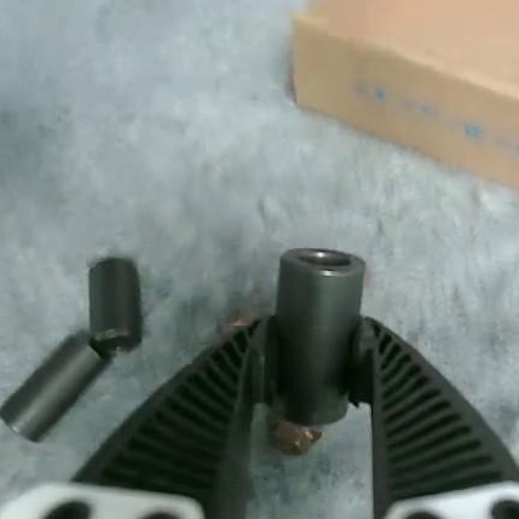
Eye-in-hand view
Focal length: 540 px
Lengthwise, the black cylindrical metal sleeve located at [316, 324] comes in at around 4.0 cm.
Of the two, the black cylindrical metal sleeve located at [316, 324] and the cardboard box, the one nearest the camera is the black cylindrical metal sleeve.
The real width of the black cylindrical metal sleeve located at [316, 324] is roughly 1.7 cm.
